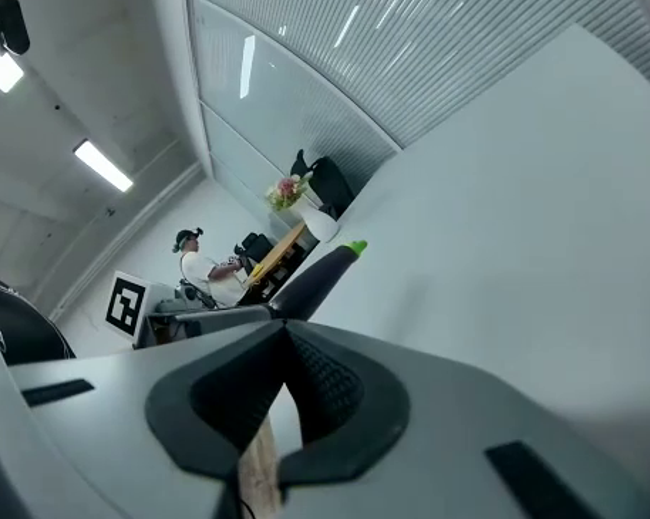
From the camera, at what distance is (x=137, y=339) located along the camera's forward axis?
169 millimetres

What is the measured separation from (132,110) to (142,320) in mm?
3878

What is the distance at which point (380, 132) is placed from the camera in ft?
3.088

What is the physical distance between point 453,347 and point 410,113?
37.16 inches

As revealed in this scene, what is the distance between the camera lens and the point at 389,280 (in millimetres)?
395

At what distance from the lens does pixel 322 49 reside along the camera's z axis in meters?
0.699

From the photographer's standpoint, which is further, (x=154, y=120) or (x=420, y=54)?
(x=154, y=120)

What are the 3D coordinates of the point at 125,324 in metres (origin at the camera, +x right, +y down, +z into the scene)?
(-0.204, 0.080, 0.172)

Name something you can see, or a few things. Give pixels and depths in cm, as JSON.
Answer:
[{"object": "eggplant", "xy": [319, 276], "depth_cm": 24.1}]

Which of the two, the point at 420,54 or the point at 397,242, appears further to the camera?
the point at 420,54

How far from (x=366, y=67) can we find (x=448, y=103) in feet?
1.232

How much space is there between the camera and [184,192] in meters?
3.677

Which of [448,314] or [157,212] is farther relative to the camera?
[157,212]

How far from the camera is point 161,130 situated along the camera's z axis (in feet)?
9.035

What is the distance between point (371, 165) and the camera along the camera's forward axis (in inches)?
46.74

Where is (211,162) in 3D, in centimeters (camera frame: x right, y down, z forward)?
(-192.3, -161.1, 307.0)

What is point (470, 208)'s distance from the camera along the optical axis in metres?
0.326

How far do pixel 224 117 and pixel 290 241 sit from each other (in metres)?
1.431
